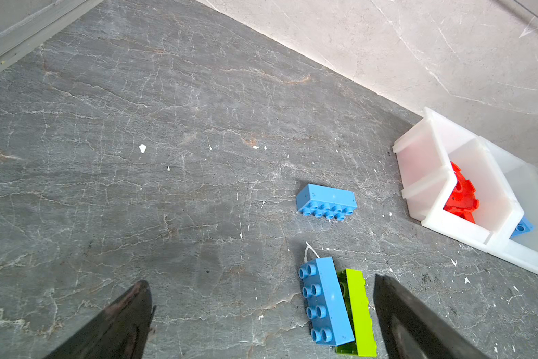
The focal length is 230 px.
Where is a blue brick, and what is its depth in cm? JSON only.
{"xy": [332, 332], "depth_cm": 19.0}
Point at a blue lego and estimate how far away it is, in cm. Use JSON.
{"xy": [320, 200], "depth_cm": 25.5}
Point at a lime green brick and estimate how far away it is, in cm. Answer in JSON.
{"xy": [361, 348], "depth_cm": 19.1}
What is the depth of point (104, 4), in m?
0.333
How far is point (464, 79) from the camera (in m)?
0.507
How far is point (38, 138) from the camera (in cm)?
21.0
